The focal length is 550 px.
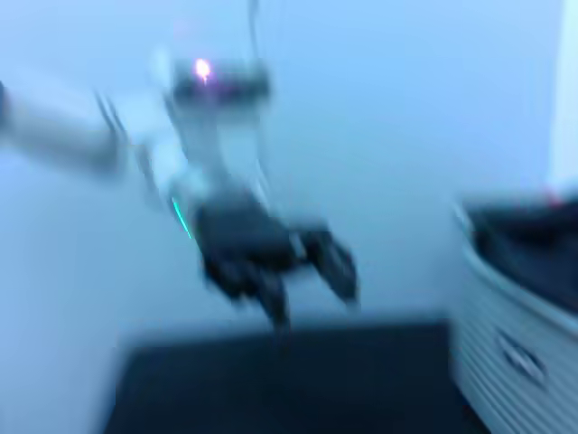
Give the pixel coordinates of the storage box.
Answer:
(514,335)

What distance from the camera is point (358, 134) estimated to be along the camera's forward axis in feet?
2.37

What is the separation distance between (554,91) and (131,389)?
0.67 m

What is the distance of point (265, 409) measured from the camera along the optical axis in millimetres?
615

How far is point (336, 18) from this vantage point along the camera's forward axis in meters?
0.68

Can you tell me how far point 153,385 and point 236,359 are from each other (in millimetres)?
106

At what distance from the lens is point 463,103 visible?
73.7 centimetres

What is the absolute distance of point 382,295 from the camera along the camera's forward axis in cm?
78.4

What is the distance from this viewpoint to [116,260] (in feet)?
2.39

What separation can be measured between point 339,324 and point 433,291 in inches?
5.93

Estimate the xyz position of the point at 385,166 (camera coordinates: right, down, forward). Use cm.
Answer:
(12.2, -7.0, 74.1)

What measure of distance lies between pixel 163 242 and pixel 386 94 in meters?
0.35

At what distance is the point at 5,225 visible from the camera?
0.70 meters

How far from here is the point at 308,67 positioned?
27.03 inches

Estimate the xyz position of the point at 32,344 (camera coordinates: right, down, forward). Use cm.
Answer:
(-35.2, 16.8, 74.1)
